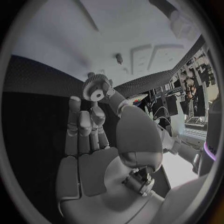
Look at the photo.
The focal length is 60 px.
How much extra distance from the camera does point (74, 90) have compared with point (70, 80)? 6.7 cm
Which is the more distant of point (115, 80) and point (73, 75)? point (115, 80)
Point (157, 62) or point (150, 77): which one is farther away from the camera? point (150, 77)
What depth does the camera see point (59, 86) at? 16.3 cm
